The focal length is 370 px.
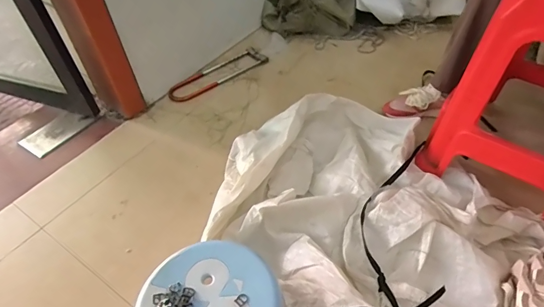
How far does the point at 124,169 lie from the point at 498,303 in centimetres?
97.2

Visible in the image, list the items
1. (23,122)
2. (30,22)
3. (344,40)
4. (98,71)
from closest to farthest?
(30,22) → (98,71) → (23,122) → (344,40)

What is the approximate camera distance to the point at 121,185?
102.4cm

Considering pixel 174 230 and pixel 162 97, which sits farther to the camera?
pixel 162 97

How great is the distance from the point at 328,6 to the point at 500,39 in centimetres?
83.1

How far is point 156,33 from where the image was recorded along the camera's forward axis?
1.176 m

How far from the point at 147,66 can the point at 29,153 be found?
0.453 metres

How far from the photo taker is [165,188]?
0.992 metres

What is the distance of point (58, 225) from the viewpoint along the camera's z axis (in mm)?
942

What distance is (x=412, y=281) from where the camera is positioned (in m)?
0.718

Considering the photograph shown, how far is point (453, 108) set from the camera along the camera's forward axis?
2.820 feet

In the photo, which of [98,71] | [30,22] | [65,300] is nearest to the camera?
[65,300]

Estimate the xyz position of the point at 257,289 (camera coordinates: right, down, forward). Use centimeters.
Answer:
(-2.4, 21.9, 58.9)

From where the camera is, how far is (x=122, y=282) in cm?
82.5

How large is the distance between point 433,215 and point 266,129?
51.6cm

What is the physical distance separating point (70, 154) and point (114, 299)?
1.745ft

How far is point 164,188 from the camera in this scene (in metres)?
0.992

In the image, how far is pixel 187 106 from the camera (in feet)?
4.048

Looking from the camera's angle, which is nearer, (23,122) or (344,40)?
(23,122)

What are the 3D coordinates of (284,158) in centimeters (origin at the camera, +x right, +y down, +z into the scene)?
(3.4, 1.4, 97.2)

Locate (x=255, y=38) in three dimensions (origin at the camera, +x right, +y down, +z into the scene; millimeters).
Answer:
(-65, -453, 1463)

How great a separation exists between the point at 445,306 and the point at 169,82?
109.3 centimetres

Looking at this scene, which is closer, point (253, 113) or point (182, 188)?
point (182, 188)
